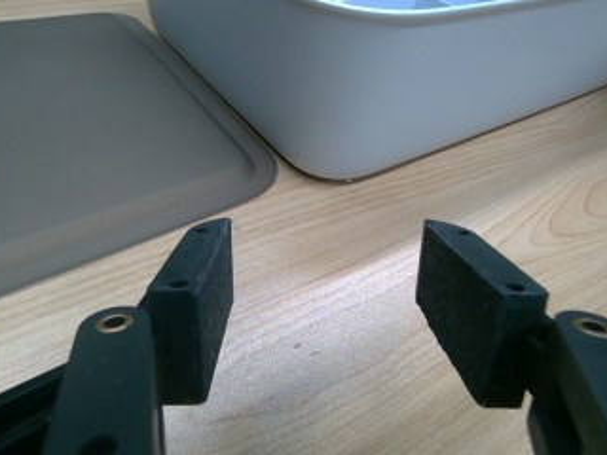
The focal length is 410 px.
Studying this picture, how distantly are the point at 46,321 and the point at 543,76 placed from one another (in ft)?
0.88

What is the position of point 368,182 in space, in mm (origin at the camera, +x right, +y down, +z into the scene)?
(32, -22, 202)

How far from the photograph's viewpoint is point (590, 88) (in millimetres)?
295

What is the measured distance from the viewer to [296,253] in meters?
0.17

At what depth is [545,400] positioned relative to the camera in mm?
66

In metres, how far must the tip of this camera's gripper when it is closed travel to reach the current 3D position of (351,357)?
0.04

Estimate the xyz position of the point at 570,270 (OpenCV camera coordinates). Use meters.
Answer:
(0.112, 0.018, 0.177)

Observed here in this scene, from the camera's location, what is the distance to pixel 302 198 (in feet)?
0.62

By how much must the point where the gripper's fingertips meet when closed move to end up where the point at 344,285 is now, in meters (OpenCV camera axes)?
(0.010, 0.014, 0.043)

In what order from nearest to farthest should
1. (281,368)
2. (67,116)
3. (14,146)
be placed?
(281,368) < (14,146) < (67,116)

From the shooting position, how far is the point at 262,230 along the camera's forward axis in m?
0.17

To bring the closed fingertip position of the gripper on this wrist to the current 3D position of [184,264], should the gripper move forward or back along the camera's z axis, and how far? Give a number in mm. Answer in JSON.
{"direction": "back", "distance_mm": 37}

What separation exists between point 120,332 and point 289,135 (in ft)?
0.45

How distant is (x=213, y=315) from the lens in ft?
0.27

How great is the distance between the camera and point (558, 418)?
0.206 ft

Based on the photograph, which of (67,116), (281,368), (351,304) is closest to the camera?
(281,368)

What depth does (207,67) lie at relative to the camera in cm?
22.8

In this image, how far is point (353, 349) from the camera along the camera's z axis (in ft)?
0.46

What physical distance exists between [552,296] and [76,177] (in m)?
0.21

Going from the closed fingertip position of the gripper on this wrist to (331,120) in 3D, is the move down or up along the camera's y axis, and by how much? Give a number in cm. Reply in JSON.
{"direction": "up", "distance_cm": 5.1}

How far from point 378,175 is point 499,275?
0.14 m

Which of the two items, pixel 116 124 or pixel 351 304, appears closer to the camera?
pixel 351 304

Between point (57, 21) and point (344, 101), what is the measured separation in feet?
0.81

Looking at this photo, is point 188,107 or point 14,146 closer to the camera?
point 14,146

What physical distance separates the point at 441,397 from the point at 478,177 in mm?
126

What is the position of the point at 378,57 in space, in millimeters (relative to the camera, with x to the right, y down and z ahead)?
(27, -61, 149)

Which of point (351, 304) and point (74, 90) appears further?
point (74, 90)
